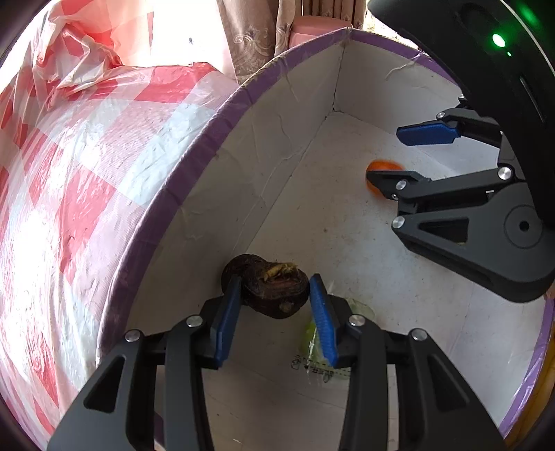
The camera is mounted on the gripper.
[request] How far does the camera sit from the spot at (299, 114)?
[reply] About 160 mm.
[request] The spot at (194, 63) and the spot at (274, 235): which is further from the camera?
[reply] The spot at (274, 235) lies farther out.
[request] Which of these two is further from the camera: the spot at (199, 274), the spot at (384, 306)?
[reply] The spot at (384, 306) lies farther out.
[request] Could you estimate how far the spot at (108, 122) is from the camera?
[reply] I'd say 100 mm.
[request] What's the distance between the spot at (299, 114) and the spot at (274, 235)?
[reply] About 106 mm, straight-line.
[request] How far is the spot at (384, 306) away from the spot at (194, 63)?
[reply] Somewhere around 241 mm.
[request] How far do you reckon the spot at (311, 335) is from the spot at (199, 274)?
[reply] That's roughly 78 mm.
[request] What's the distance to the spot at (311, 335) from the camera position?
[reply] The camera is 117 mm from the spot at (311, 335).
